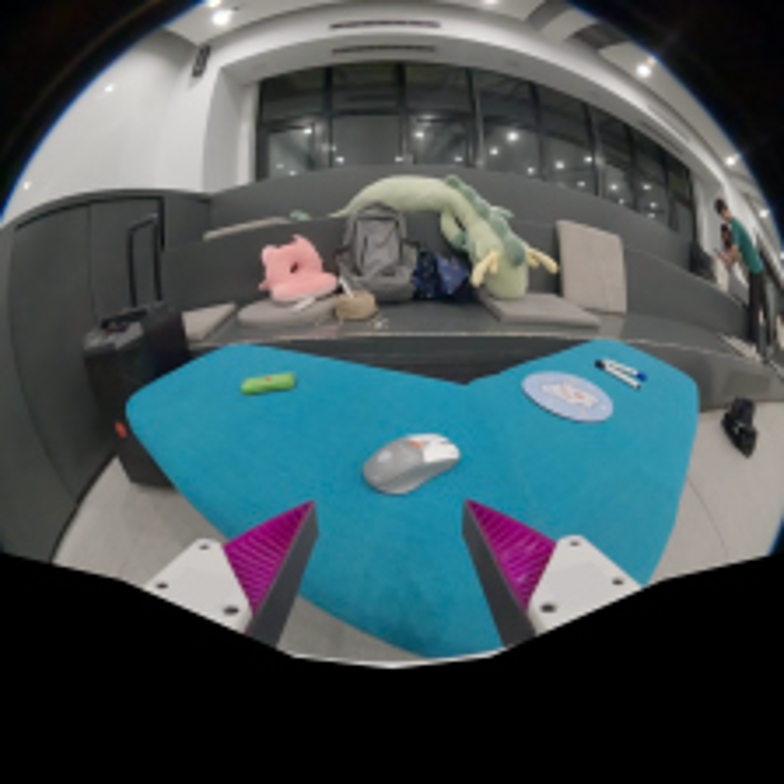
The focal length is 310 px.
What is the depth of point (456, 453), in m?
0.39
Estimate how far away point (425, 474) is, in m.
0.37
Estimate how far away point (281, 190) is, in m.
1.58
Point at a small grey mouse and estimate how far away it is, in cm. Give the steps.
Pixel: (400, 467)
Edges: (399, 443), (421, 482)
Apparent span = √((421 - 399)² + (482 - 443)²) = 45 px
Actual span ≈ 5.6 cm
Depth = focal length · actual span / apparent span = 310 · 5.6 / 45 = 38.6 cm
